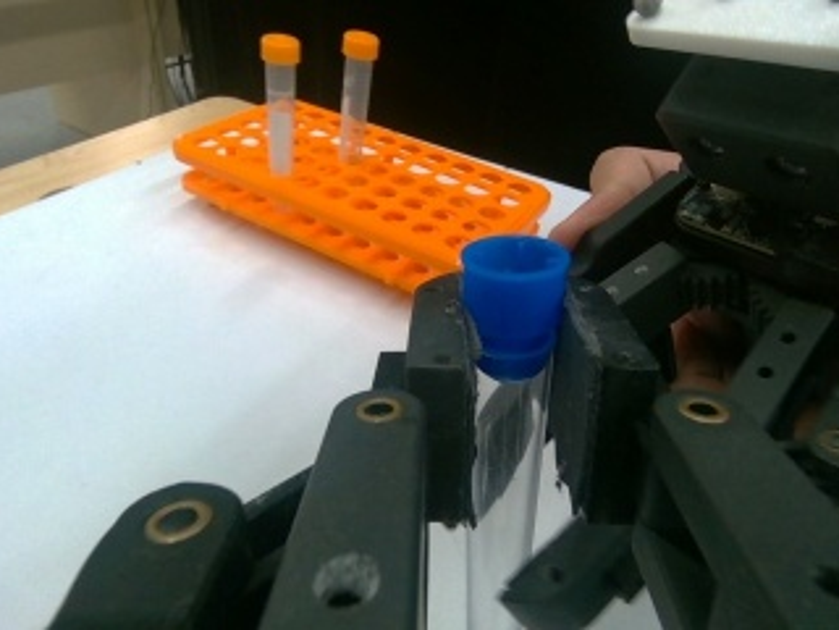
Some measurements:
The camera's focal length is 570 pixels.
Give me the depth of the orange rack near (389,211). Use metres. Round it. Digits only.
0.35

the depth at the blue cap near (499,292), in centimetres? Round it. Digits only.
9

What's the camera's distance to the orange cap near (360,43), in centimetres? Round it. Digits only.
34

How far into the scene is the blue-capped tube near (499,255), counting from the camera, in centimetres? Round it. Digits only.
11

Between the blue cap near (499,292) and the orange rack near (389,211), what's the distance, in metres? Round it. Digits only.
0.27

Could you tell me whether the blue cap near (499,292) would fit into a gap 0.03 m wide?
Yep

